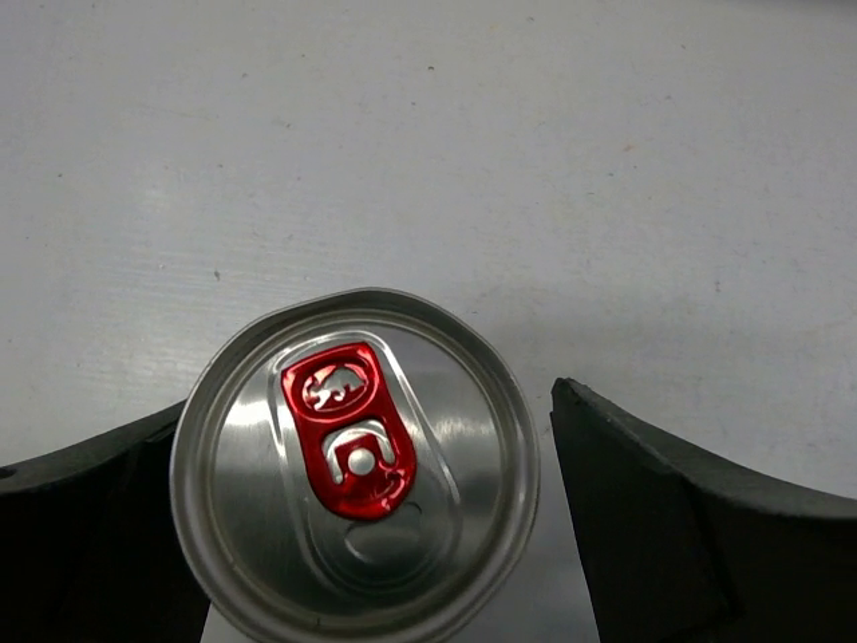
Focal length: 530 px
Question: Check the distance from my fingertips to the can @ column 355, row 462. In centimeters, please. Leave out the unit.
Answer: 7.7

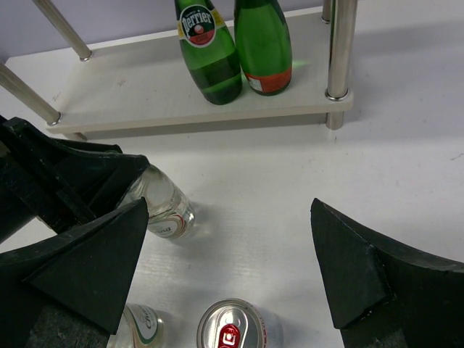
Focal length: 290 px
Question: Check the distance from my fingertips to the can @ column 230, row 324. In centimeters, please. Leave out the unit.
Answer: 11.0

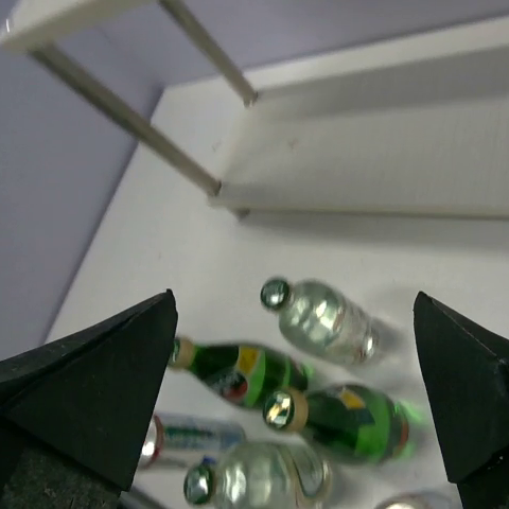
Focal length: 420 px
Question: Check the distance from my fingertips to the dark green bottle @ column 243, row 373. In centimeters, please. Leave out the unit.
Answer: 25.4

